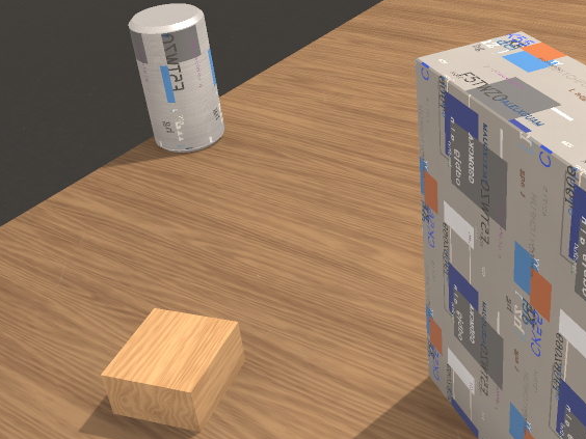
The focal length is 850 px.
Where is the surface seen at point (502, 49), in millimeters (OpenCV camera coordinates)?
(99, -81, 395)

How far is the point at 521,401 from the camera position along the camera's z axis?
1.299ft

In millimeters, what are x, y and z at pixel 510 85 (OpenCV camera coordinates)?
(94, -58, 361)

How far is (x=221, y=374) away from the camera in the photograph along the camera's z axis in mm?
513

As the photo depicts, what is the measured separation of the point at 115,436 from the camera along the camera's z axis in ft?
1.65

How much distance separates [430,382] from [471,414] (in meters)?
0.05

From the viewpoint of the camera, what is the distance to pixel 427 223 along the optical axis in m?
0.44

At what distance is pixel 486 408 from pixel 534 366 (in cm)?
7.4

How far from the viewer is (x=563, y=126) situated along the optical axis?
12.80 inches

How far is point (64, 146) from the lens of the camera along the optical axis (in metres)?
2.67

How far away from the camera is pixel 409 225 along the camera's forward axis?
647 millimetres

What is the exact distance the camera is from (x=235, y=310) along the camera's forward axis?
1.923ft

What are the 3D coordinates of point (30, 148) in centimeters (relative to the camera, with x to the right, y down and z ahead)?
(-81.1, -21.9, 268.1)

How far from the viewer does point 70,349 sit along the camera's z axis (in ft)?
1.88
